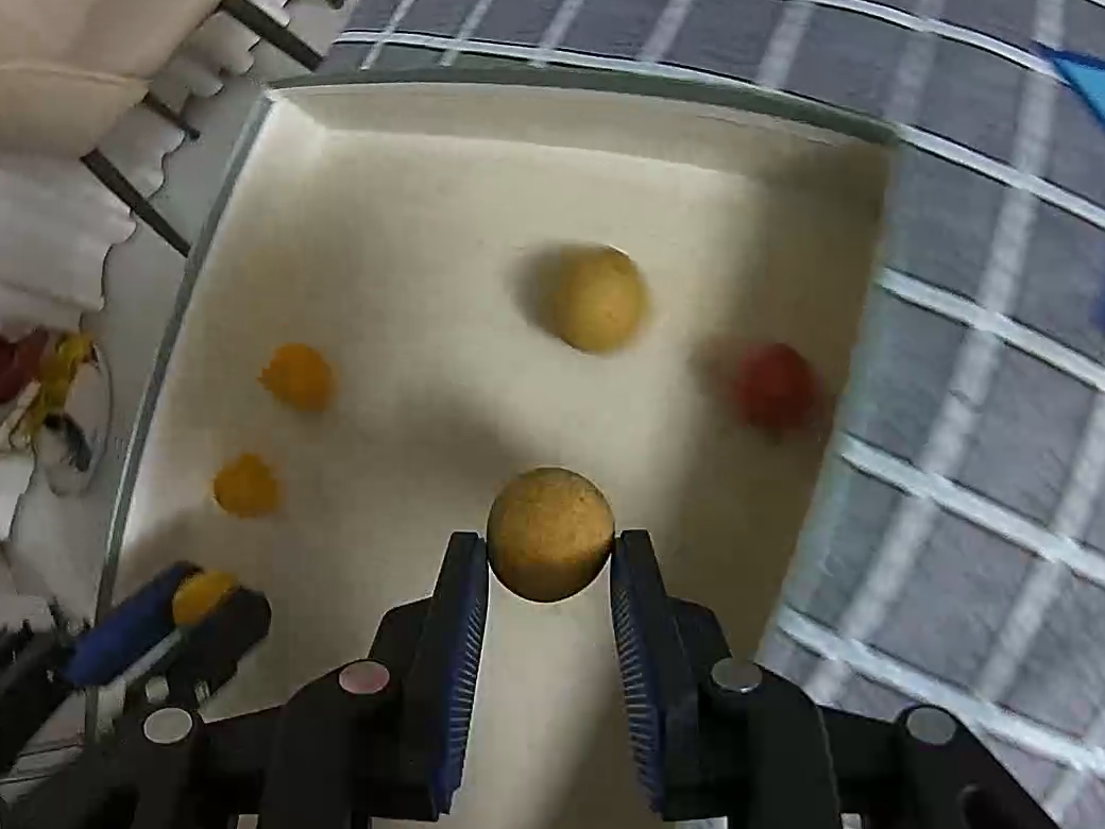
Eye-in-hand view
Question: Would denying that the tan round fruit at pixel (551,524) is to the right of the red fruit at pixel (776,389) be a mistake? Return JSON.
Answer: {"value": "no"}

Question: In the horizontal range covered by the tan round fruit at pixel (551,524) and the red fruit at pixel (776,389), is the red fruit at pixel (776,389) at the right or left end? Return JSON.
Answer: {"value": "right"}

